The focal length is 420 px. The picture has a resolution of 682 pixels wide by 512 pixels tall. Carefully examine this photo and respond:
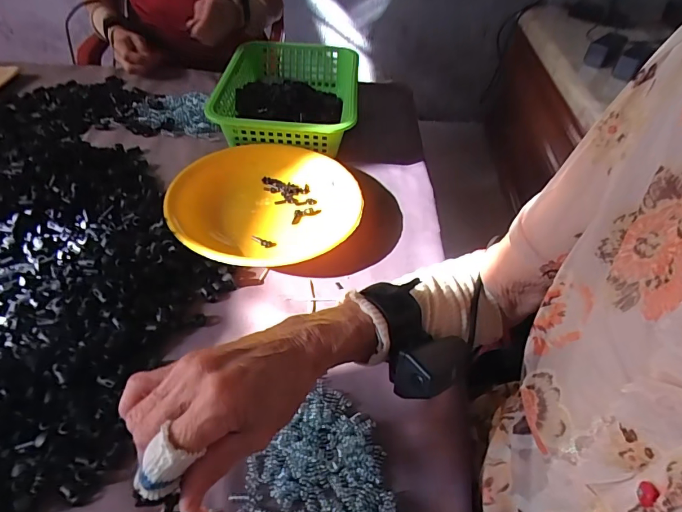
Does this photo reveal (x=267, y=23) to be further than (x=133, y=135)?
Yes

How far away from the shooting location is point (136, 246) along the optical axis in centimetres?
47.0

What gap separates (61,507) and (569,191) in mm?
441

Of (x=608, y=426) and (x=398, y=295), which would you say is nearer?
(x=608, y=426)

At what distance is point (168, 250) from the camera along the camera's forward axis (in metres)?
0.479

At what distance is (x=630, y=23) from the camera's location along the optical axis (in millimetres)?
1358

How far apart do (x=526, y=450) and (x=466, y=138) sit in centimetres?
150.4

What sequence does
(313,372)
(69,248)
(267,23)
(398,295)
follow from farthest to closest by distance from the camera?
1. (267,23)
2. (69,248)
3. (398,295)
4. (313,372)

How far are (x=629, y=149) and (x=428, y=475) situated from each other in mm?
283

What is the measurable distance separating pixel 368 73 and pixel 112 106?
124.1 centimetres

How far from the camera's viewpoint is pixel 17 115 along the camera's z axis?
28.12 inches

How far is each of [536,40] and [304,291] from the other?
1.215 meters

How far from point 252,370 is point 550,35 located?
56.18 inches

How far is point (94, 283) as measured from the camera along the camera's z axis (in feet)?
1.448

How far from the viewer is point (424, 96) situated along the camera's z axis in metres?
1.591

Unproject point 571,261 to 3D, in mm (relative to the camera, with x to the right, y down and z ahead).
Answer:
(145, 4, 265)

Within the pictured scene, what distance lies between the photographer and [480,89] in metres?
1.609

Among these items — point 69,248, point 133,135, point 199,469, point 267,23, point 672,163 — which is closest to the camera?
point 672,163

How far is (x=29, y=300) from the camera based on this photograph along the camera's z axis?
0.440 m

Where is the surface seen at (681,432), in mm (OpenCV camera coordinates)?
(152, 79, 189)

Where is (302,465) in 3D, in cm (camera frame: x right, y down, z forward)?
(-3.2, 17.5, 35.2)

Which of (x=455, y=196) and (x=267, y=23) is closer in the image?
(x=267, y=23)

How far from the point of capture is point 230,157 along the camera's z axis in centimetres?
60.2
